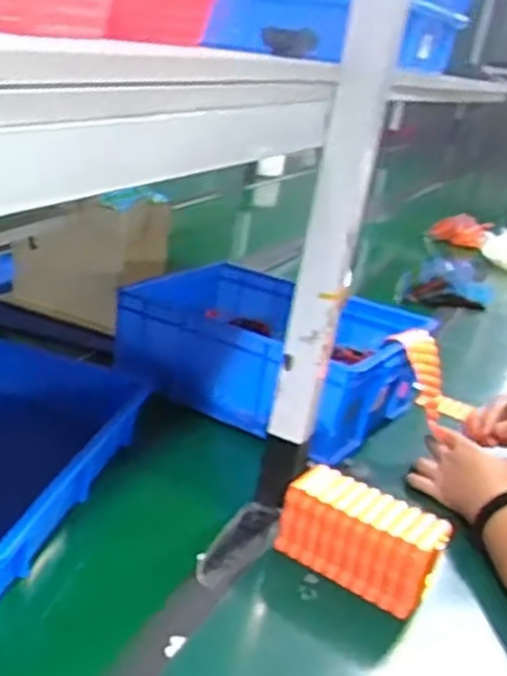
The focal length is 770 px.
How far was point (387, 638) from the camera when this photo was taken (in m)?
0.77

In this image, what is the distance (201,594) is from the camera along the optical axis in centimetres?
75.0

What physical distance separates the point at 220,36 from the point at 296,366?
22.08 inches

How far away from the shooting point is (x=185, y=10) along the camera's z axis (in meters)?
0.78

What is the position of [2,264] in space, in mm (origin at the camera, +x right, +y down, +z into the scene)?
(-478, -138, 1430)

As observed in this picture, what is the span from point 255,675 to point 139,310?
0.63 metres

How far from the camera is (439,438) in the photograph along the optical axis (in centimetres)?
109.4

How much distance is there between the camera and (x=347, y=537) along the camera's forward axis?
80.3 cm

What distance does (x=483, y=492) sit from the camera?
975 millimetres

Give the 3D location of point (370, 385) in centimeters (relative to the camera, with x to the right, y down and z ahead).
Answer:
(15.4, 6.9, 108.6)

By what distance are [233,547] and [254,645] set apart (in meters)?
0.15

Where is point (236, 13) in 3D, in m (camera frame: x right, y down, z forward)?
(-0.032, -0.441, 1.130)

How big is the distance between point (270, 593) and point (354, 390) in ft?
1.18

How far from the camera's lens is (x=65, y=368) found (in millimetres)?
1074

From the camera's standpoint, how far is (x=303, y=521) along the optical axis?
826 millimetres

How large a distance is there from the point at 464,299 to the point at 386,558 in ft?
4.11

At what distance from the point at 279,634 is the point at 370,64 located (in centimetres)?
53.0

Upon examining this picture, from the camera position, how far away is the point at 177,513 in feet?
3.07
